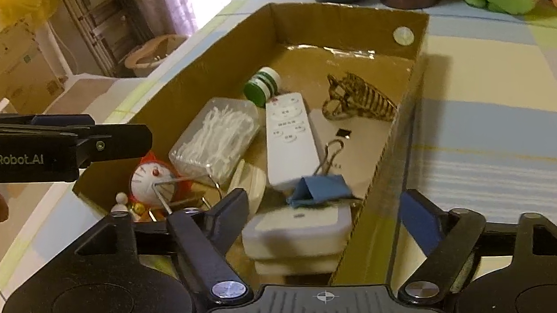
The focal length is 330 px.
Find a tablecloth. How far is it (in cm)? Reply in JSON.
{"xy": [524, 127], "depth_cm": 27.5}
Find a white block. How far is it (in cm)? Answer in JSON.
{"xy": [297, 229], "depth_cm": 17.5}
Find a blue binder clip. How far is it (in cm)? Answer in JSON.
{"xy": [321, 189], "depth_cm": 21.2}
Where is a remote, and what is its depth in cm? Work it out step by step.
Pixel: (288, 141)
Edges: (266, 143), (315, 140)
Size in the image = √((315 - 266)² + (143 - 140)²) = 49 px
Real size ≈ 4.2 cm
Distance = focal length × real size / size in the image = 330 × 4.2 / 49 = 28.3 cm
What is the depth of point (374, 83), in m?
0.36
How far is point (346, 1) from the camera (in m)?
0.55
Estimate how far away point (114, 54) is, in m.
1.78
